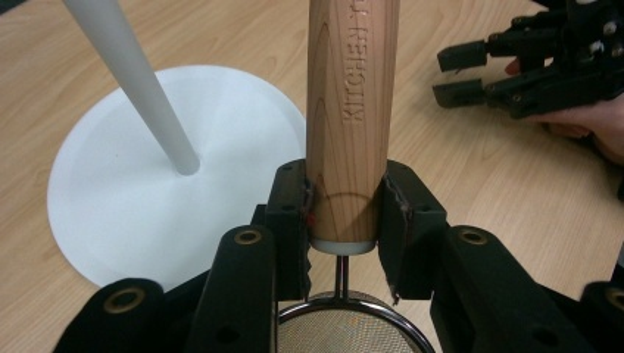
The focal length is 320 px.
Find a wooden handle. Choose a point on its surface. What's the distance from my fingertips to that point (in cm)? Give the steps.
Where the fingertips would meet: at (340, 182), depth: about 11.2 cm
Wooden handle: at (353, 25), depth: about 8.4 cm
Ahead = object depth - fingertip depth = 8.4 - 11.2 = -2.8 cm
Right of the fingertips: about 0.1 cm
Down from the fingertips: about -4.2 cm
Distance = sqrt(ahead^2 + right^2 + down^2) = sqrt((-2.8)^2 + 0.1^2 + (-4.2)^2) = 5.0 cm
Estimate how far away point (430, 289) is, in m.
0.081
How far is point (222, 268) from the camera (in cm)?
6.2
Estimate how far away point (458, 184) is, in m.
0.276
